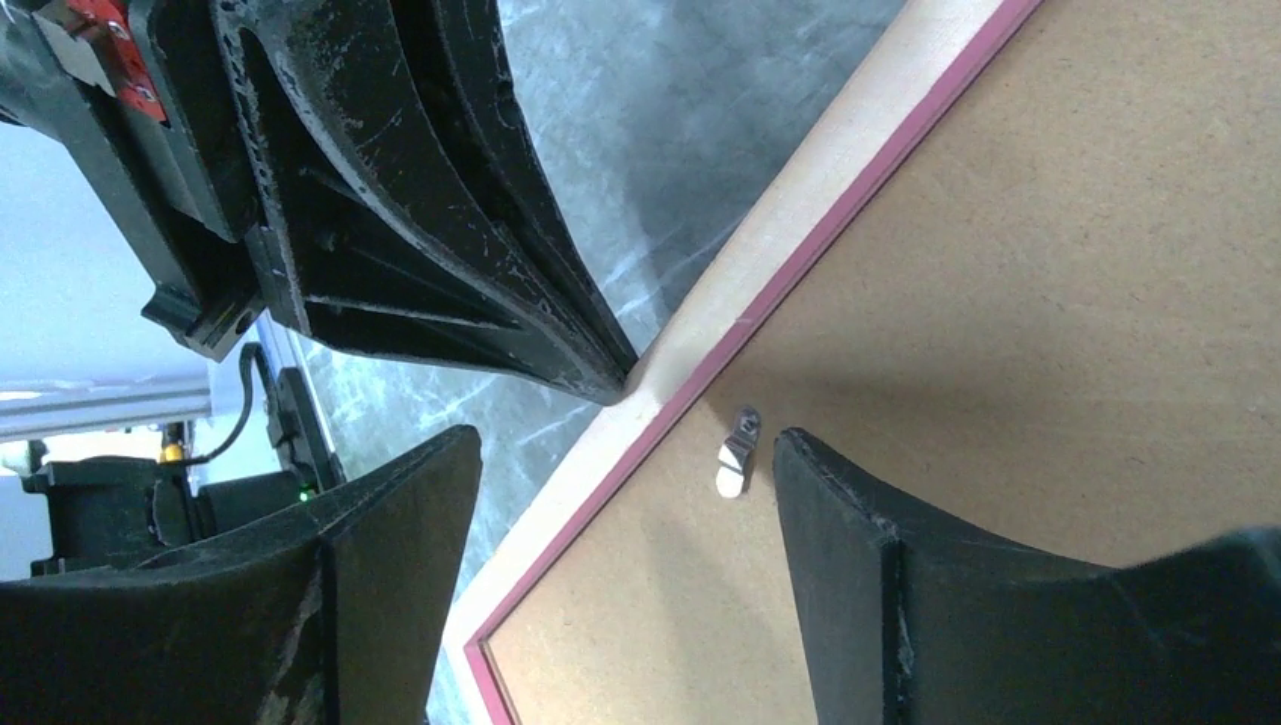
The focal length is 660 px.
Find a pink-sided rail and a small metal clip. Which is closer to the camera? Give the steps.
Pink-sided rail: pixel (473, 650), depth ≈ 27.0 cm
Small metal clip: pixel (740, 444), depth ≈ 16.3 cm
Compare the depths: 16.3 < 27.0
Answer: small metal clip
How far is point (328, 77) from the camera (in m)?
0.09
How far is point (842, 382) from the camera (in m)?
0.14
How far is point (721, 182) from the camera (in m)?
0.17
